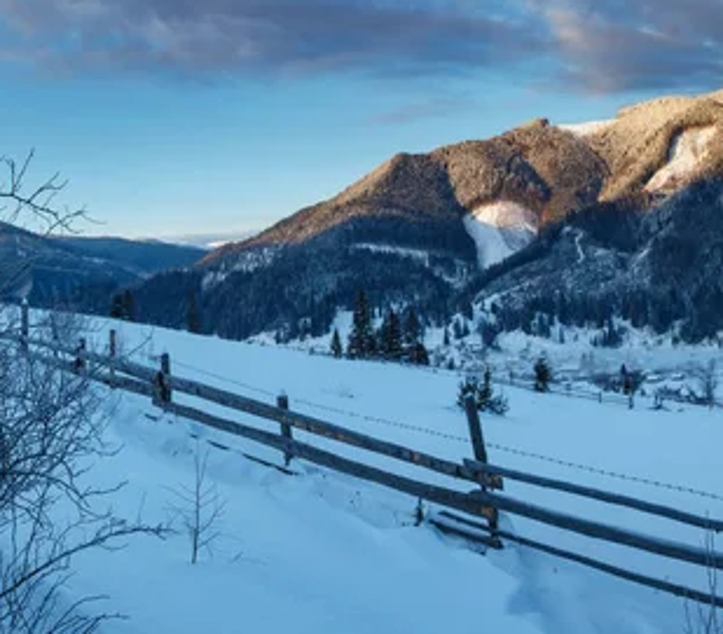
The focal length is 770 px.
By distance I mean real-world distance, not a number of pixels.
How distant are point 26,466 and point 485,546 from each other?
5.94 metres

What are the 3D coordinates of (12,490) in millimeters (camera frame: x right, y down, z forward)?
(-1874, 924, 4114)

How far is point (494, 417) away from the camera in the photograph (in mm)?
22791

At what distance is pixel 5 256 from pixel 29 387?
1.24m

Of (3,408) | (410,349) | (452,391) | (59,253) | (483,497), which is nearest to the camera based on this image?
(3,408)

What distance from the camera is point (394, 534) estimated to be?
8687 mm

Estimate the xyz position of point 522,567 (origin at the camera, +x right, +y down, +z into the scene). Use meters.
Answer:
(1.66, 2.59, 8.89)

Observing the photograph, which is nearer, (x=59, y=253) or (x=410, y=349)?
(x=59, y=253)

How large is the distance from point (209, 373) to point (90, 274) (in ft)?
50.6

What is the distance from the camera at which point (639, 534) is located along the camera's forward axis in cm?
798

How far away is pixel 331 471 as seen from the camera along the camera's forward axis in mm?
11626

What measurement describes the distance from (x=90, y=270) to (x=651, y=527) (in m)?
9.69

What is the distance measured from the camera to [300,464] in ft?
37.1

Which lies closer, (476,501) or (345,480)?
(476,501)

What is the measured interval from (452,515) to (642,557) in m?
2.67

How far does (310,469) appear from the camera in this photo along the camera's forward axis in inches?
442

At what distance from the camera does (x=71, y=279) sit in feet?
20.7

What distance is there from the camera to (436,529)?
9526 mm

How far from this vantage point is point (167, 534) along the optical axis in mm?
7211

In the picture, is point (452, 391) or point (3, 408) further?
point (452, 391)

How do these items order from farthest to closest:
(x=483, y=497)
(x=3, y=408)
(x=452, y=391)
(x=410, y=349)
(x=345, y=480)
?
(x=410, y=349)
(x=452, y=391)
(x=345, y=480)
(x=483, y=497)
(x=3, y=408)

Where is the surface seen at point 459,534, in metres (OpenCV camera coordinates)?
(1.08, 2.43, 9.45)

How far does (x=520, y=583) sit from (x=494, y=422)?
46.5 feet
